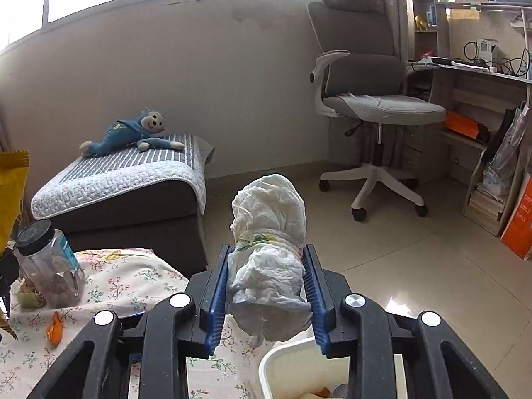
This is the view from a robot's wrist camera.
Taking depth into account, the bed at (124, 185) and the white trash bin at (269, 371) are 0.553 meters apart.
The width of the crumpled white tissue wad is 0.030 meters.
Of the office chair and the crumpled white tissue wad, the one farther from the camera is the office chair.
